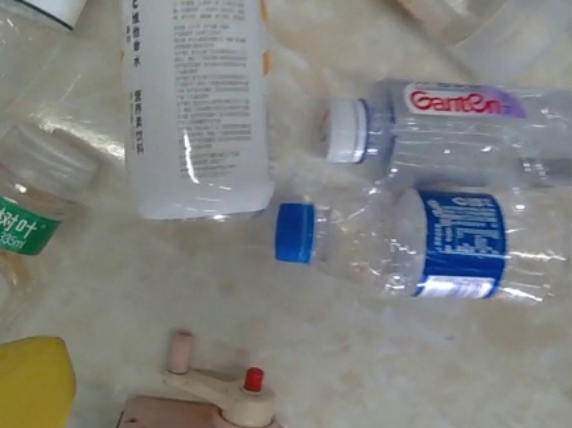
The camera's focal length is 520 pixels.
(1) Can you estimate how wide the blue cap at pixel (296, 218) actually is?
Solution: Roughly 1.9 cm.
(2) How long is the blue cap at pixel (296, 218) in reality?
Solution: 2.9 cm, roughly.
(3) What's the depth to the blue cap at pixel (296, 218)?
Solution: About 25.6 cm.
